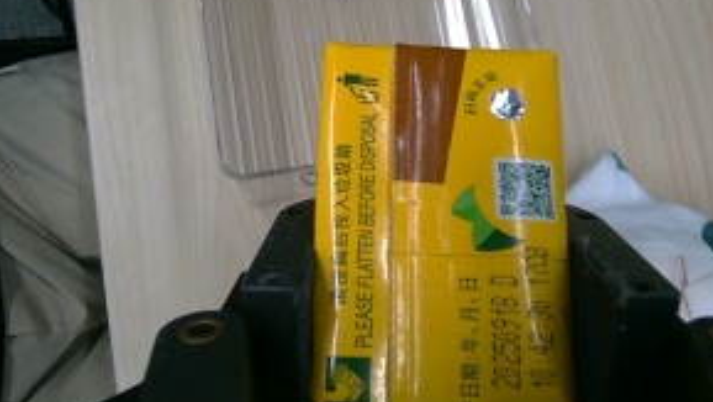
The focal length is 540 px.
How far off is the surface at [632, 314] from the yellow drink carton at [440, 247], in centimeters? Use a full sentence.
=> Taking depth into account, the yellow drink carton at [440, 247] and the surface at [632, 314] are 2.8 cm apart.
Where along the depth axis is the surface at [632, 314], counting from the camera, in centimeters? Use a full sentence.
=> The camera is separated from the surface at [632, 314] by 6.6 cm.
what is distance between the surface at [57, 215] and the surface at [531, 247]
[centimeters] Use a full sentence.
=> The straight-line distance between the surface at [57, 215] and the surface at [531, 247] is 38.3 cm.
